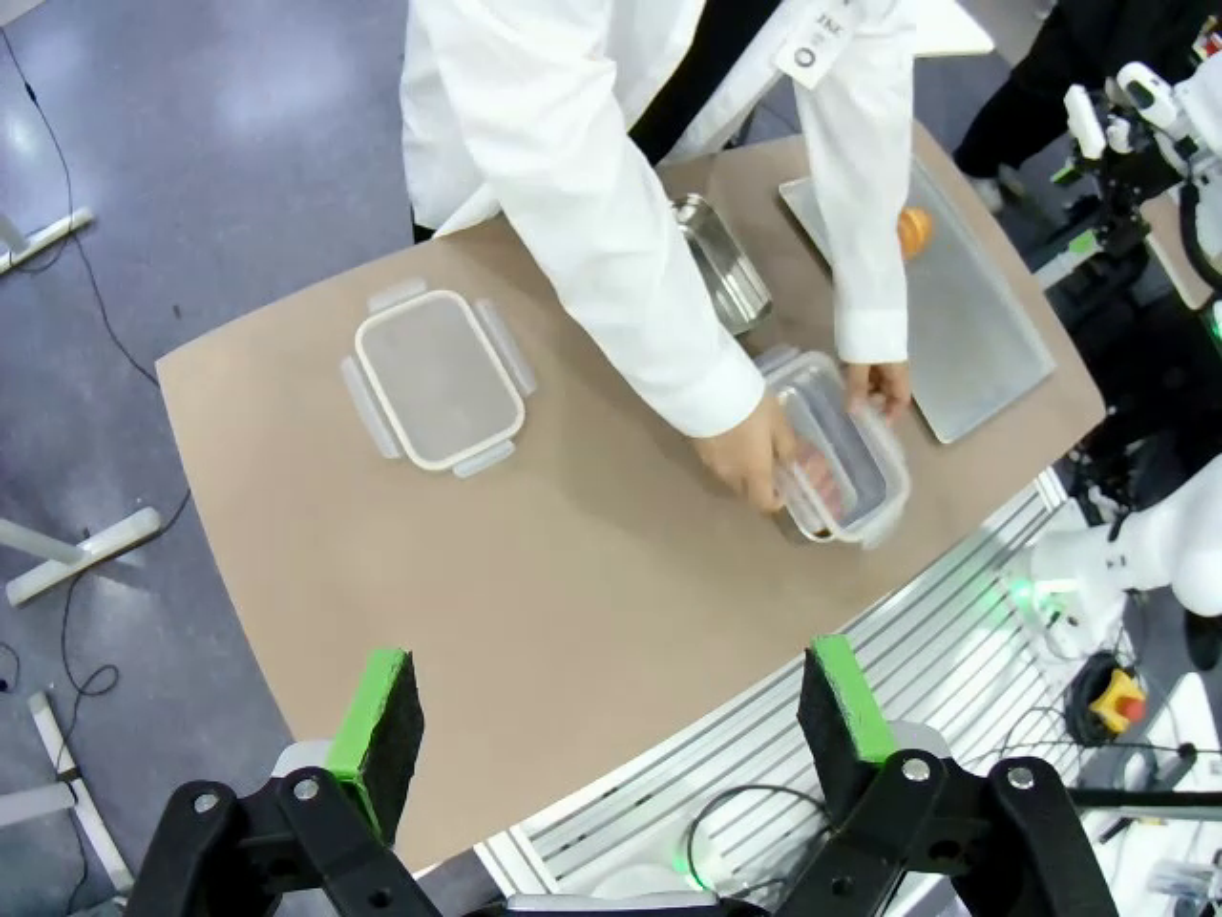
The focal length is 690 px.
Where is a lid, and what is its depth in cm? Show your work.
Pixel: (447, 396)
Edge pixels: (382, 407), (495, 350)
Size in the image = √((495 - 382)² + (407 - 350)²) = 127 px
Actual size ≈ 13.2 cm
Distance = focal length · actual size / size in the image = 690 · 13.2 / 127 = 71.7 cm
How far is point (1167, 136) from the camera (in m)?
0.442
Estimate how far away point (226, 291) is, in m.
1.558
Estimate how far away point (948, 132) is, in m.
2.355
